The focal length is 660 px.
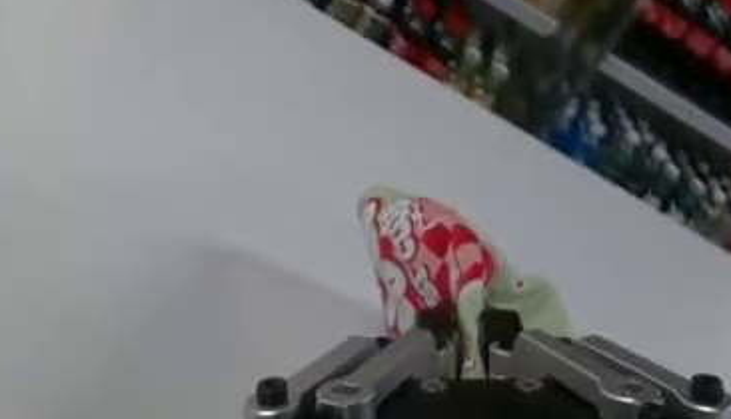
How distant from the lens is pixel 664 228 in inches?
23.01

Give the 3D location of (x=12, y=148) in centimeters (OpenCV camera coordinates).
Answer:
(-14.9, -2.7, 29.2)

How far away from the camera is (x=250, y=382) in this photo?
26.7 centimetres

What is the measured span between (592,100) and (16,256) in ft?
4.902

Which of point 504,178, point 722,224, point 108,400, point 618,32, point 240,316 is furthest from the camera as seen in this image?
point 722,224

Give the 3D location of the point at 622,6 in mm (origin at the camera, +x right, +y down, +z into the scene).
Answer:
(490, -385, 1189)

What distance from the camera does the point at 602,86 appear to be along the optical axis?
1615 millimetres

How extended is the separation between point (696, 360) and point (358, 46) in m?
0.345

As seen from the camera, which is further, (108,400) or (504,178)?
(504,178)

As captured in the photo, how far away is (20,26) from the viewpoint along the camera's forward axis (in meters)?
0.350

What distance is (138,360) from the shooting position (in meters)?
0.251

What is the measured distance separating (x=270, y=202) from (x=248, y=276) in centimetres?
5.5

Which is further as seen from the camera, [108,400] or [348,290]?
[348,290]

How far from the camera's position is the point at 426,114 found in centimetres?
50.7

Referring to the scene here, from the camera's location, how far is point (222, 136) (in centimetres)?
36.7

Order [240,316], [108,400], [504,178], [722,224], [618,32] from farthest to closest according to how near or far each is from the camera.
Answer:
1. [722,224]
2. [618,32]
3. [504,178]
4. [240,316]
5. [108,400]

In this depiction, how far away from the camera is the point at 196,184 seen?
0.331 m

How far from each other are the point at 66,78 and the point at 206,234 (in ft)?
0.367

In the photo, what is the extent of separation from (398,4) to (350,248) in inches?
45.97

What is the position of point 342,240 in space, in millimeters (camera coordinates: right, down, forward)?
(-11, 16, 354)

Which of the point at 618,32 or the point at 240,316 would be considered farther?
the point at 618,32

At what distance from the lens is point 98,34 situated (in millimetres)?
378

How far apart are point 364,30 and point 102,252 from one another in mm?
1172
